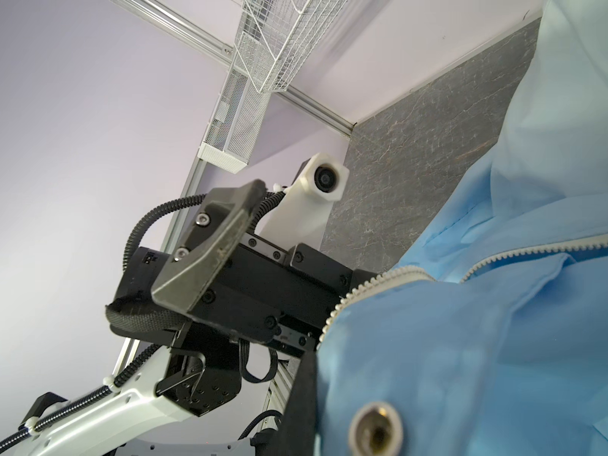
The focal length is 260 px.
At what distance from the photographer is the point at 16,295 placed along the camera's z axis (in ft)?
1.827

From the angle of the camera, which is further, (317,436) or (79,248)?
(79,248)

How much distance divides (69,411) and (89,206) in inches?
16.32

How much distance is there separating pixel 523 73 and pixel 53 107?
89.1 centimetres

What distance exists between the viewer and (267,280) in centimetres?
14.9

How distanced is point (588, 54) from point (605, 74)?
0.022 metres

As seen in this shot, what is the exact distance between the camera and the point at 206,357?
0.665ft

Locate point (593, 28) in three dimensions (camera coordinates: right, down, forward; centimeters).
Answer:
(22.4, -14.5, 17.9)

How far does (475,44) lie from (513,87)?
0.160 m

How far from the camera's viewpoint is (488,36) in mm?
424

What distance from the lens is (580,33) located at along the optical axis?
0.189m

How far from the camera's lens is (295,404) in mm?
69

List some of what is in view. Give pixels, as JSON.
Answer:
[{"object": "zipper", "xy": [542, 248]}, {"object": "metal snap button", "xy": [373, 428]}]

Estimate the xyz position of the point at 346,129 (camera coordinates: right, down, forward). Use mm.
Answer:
(145, -306, 831)

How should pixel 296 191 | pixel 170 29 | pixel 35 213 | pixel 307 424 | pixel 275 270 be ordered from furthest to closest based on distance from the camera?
pixel 170 29, pixel 35 213, pixel 296 191, pixel 275 270, pixel 307 424

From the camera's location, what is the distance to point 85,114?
1.974 ft

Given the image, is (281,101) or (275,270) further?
(281,101)

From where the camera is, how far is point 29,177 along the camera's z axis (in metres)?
0.568
